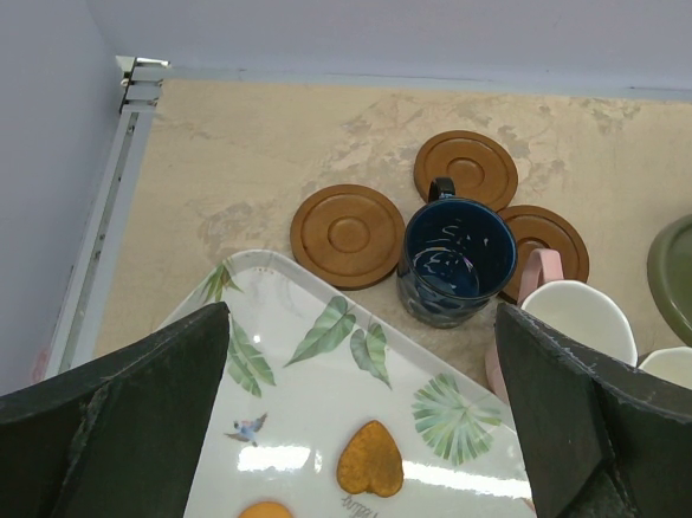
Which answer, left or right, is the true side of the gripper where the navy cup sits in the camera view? right
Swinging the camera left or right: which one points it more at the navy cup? right
